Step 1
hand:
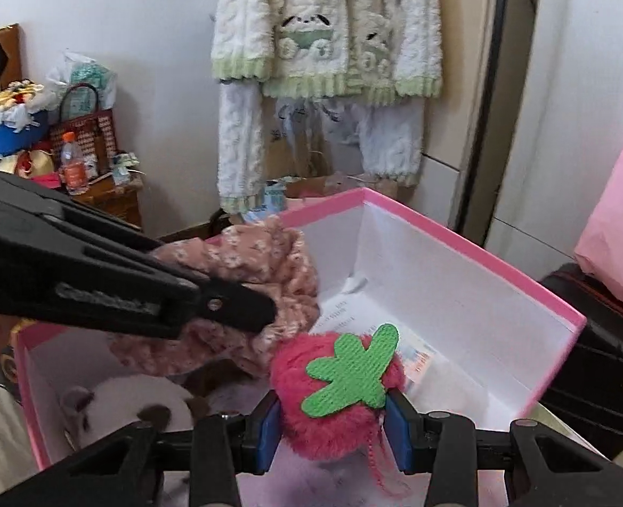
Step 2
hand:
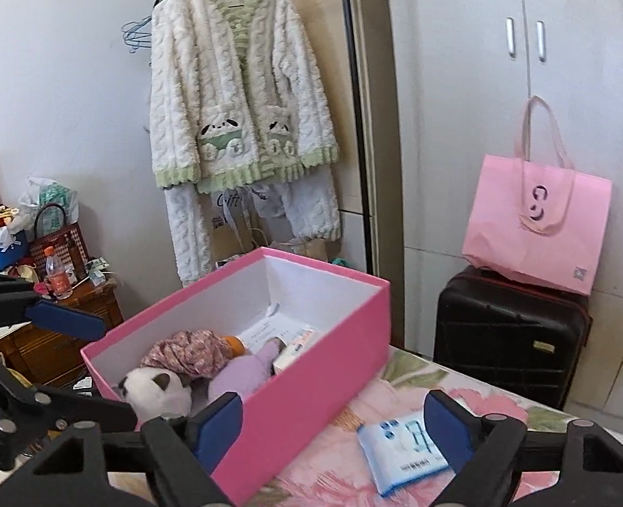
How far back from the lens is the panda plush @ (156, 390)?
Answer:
about 36.8 centimetres
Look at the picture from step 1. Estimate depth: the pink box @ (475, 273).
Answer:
about 26.8 centimetres
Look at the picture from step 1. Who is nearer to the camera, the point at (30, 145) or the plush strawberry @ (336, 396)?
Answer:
the plush strawberry @ (336, 396)
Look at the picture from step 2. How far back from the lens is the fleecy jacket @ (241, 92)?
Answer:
about 104.2 centimetres
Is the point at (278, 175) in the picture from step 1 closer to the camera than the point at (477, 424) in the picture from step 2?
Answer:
nope
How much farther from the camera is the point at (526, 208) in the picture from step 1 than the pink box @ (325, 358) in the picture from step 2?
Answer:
47.2 centimetres
